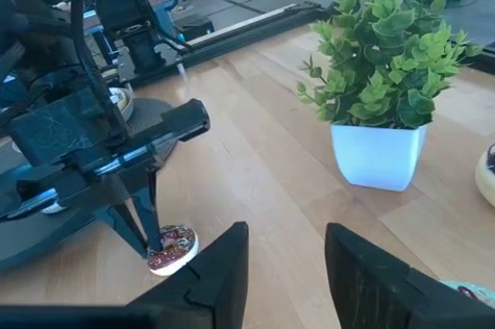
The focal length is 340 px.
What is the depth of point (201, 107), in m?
0.25
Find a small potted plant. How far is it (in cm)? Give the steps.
Pixel: (389, 47)
Edge pixels: (318, 48), (433, 111)
Apparent size = sqrt((433 - 318)**2 + (111 - 48)**2) = 131 px
True size ~ 8.5 cm
Depth = focal length * true size / apparent size = 340 * 8.5 / 131 = 22.1 cm
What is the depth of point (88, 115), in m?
0.21
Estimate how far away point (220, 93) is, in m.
0.53
